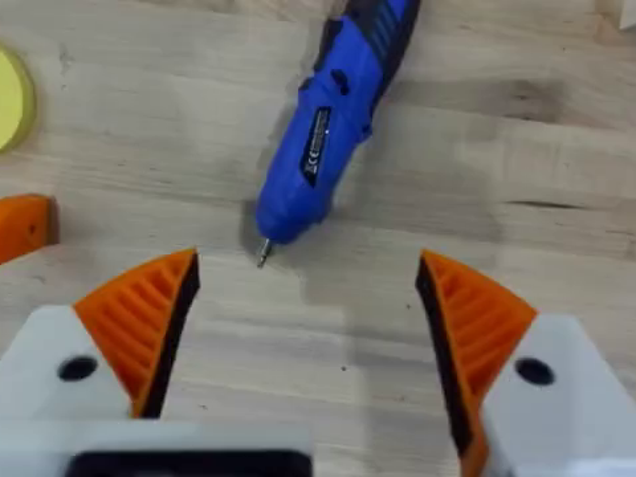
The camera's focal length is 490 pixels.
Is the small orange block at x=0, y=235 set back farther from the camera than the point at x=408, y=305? no
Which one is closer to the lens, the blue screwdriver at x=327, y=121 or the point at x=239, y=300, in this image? the blue screwdriver at x=327, y=121
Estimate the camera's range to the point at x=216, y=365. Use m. 0.383 metres
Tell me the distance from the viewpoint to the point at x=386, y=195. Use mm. 363 millimetres
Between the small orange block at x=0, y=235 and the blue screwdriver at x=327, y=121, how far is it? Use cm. 22.4 centimetres
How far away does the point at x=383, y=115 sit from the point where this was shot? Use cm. 35.1 centimetres
